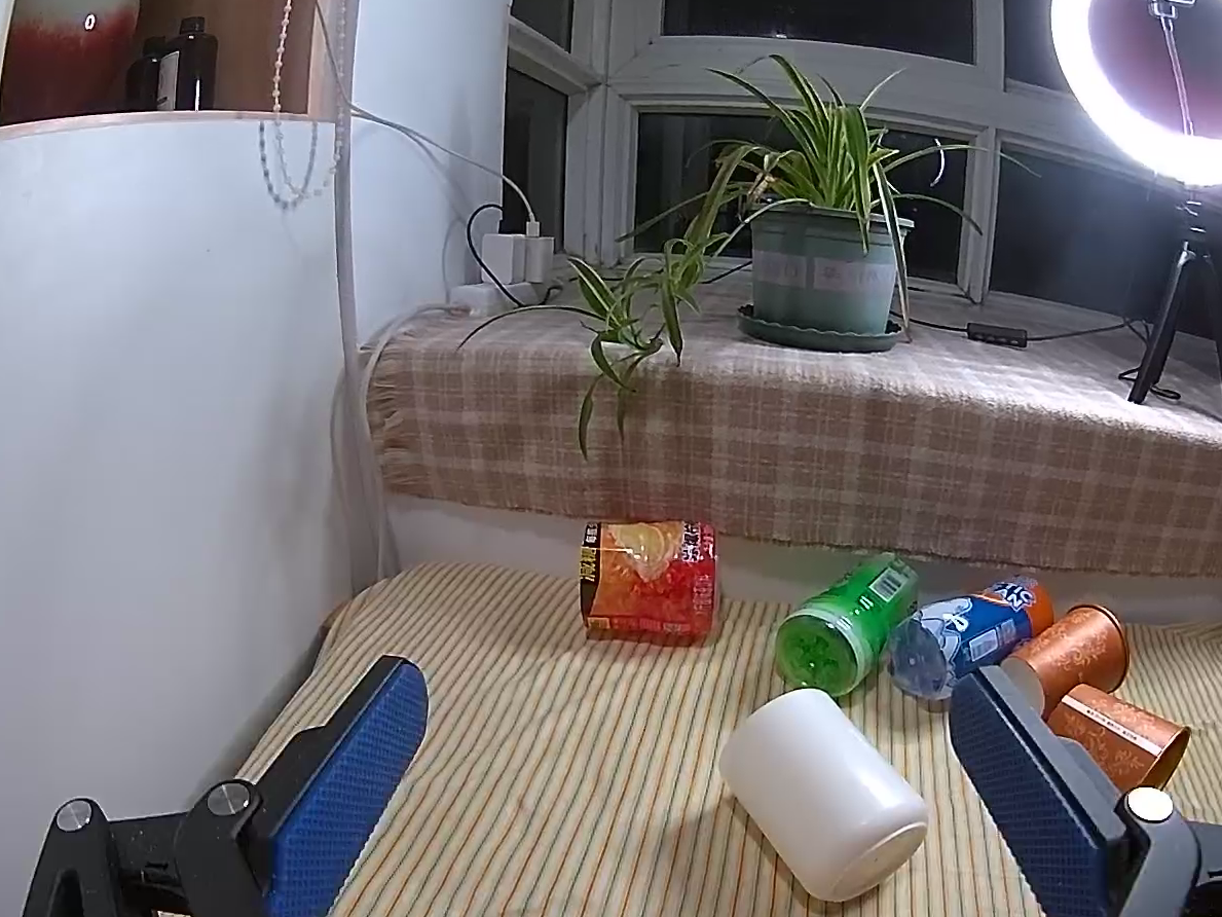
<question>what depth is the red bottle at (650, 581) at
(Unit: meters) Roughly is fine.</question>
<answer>0.43 meters</answer>
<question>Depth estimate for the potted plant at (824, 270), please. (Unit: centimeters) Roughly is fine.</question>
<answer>49 centimeters</answer>
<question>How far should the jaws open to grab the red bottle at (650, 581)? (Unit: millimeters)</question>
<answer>96 millimeters</answer>
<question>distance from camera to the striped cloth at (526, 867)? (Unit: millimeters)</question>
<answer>280 millimeters</answer>
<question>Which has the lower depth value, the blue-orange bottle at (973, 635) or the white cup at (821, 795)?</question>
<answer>the white cup</answer>
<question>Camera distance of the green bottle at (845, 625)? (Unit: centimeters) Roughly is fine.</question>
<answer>39 centimeters</answer>
